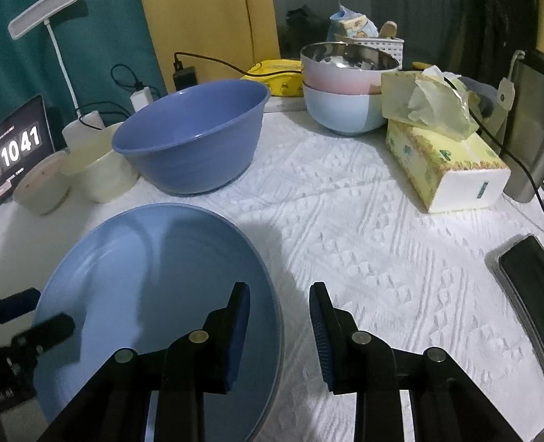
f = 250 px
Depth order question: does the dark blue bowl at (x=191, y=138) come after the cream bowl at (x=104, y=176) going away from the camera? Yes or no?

no

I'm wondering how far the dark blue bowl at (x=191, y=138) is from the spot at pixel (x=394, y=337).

approx. 19.0 cm

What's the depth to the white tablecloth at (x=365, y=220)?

approx. 19.9 cm

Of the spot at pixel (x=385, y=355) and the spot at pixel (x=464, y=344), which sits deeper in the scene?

the spot at pixel (x=464, y=344)

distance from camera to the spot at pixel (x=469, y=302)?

approx. 13.2 cm

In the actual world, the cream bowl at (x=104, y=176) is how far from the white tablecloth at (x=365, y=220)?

approx. 27.0 cm

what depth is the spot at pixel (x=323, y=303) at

approx. 9.7 cm

